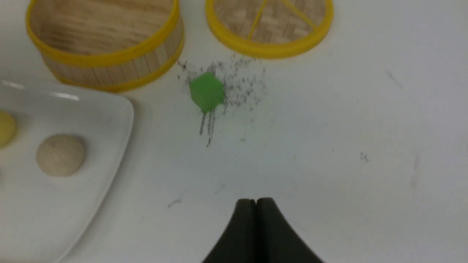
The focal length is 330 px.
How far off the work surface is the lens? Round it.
15in

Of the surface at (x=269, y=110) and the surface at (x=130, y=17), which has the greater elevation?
The surface at (x=130, y=17)

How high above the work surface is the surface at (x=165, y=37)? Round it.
2in

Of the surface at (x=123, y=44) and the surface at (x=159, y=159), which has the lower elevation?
The surface at (x=159, y=159)

